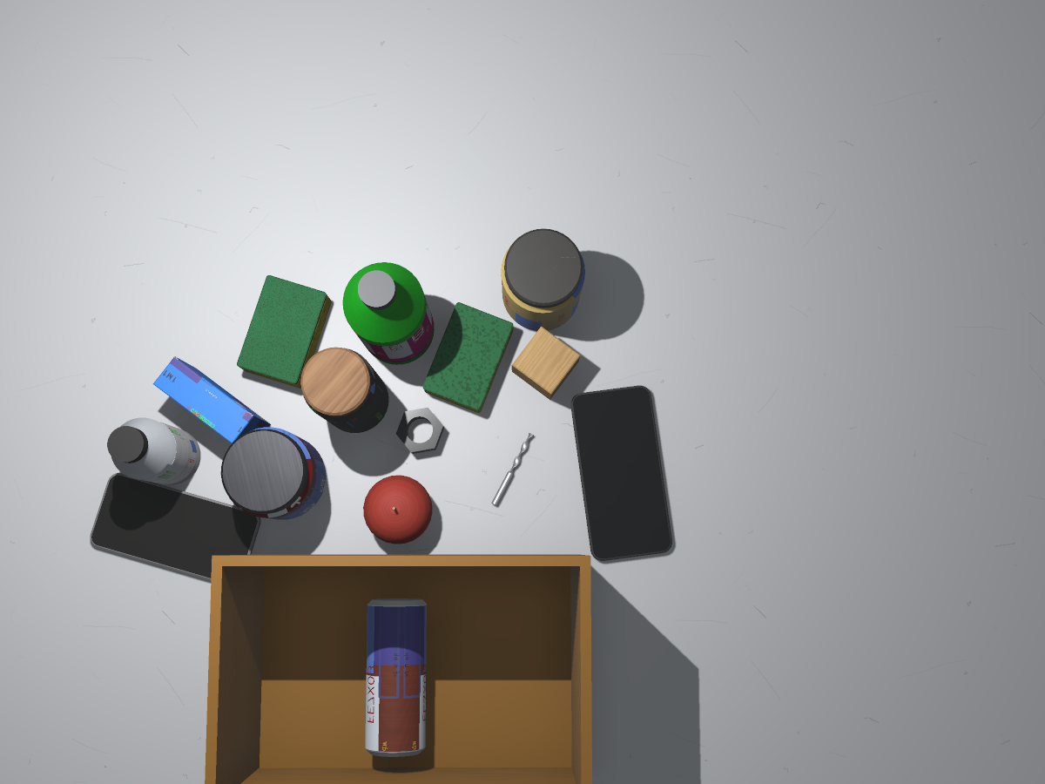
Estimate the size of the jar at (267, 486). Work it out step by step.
Physical size ≈ 7.6 cm
Edge pixels: (253, 515), (293, 434)
Apparent size = √((293 − 253)² + (515 − 434)²) = 90 px
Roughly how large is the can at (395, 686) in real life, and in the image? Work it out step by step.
Physical size ≈ 13.5 cm
Edge pixels: (395, 756), (396, 599)
Apparent size = √((396 − 395)² + (756 − 599)²) = 157 px
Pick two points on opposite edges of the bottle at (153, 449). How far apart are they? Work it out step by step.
Physical size ≈ 5.0 cm
Edge pixels: (147, 480), (159, 422)
Apparent size = √((159 − 147)² + (480 − 422)²) = 59 px
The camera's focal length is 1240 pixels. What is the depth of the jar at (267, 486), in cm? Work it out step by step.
Depth = focal length × physical size / apparent size = 1240 × 7.6 / 90 = 104.7 cm
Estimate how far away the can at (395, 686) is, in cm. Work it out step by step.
Depth = focal length × physical size / apparent size = 1240 × 13.5 / 157 = 106.6 cm
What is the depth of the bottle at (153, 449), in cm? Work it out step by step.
Depth = focal length × physical size / apparent size = 1240 × 5.0 / 59 = 105.1 cm
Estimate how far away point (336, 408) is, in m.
1.026
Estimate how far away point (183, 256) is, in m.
1.183
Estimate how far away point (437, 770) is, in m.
1.108
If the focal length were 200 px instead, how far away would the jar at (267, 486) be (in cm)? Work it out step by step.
Depth = focal length × physical size / apparent size = 200 × 7.6 / 90 = 16.9 cm
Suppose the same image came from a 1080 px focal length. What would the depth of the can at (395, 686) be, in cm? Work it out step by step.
Depth = focal length × physical size / apparent size = 1080 × 13.5 / 157 = 92.9 cm
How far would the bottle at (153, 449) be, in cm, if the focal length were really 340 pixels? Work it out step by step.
Depth = focal length × physical size / apparent size = 340 × 5.0 / 59 = 28.8 cm
